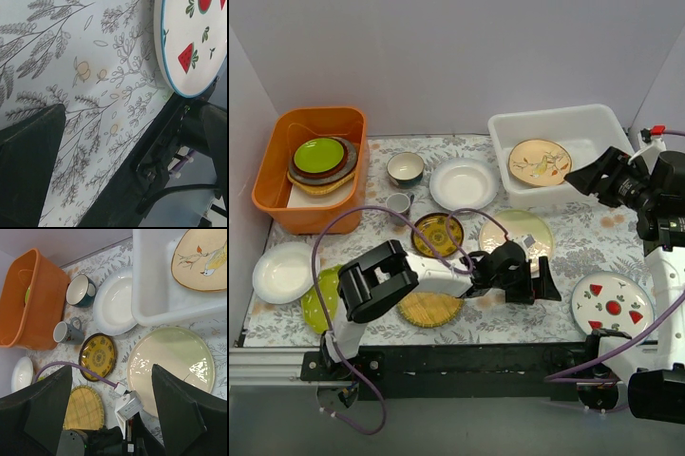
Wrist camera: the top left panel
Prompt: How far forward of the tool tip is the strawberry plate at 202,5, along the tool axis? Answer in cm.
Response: about 14.8 cm

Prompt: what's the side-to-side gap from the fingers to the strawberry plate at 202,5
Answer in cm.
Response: right 7.2 cm

